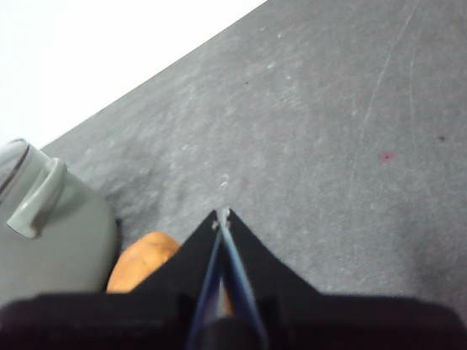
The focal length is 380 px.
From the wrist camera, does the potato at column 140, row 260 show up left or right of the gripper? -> Left
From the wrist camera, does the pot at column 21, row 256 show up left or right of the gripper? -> Left
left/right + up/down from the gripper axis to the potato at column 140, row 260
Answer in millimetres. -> 54 mm left, 91 mm down
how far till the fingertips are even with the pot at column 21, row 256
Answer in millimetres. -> Roughly 135 mm
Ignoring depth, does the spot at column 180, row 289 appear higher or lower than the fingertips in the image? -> Lower
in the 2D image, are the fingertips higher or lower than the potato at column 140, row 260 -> Higher
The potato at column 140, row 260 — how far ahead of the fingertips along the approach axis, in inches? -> Roughly 3.7 in
